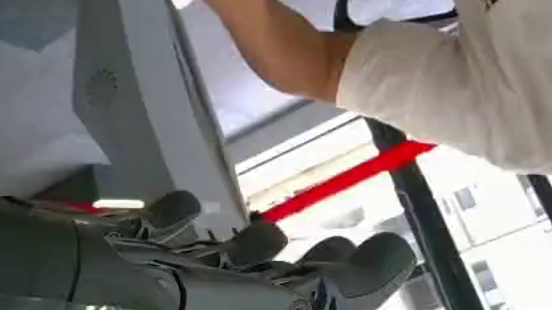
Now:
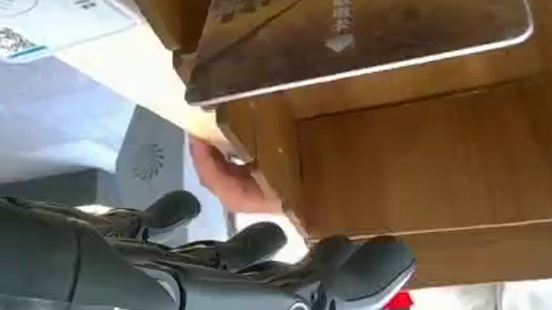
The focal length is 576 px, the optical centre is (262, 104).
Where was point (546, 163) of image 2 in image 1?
out of view
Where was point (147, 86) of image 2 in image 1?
out of view
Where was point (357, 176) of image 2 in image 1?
out of view
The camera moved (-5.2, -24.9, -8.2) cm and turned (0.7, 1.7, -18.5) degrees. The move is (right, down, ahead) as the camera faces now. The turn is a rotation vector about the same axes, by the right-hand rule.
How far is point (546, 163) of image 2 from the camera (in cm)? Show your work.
In image 1: out of view, so can't triangulate
Depth ~ 20.3 cm
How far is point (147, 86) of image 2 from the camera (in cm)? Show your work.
In image 1: out of view, so can't triangulate
Depth ~ 38.8 cm
